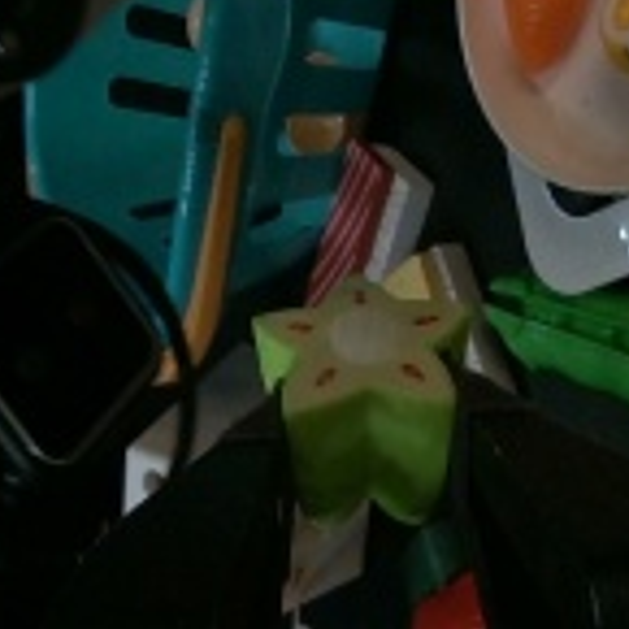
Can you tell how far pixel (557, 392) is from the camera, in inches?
12.9 in
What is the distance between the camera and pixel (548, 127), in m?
0.277 m
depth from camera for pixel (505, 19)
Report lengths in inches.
11.2 in
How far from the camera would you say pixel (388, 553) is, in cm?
42.3 cm
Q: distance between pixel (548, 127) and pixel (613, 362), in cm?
8.0 cm
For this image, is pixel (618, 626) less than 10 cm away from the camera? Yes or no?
Yes
